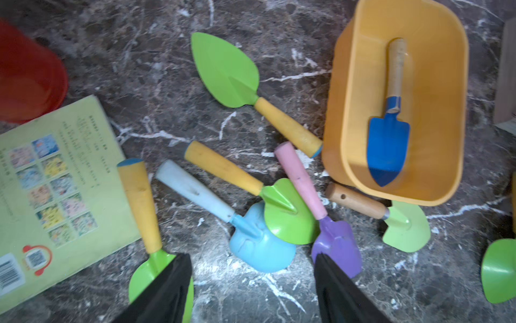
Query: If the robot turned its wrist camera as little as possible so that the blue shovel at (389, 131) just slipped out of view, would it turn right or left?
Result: left
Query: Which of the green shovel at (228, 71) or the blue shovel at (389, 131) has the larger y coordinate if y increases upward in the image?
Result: the green shovel
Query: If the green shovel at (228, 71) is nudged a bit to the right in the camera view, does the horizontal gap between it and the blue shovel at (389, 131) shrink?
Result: yes
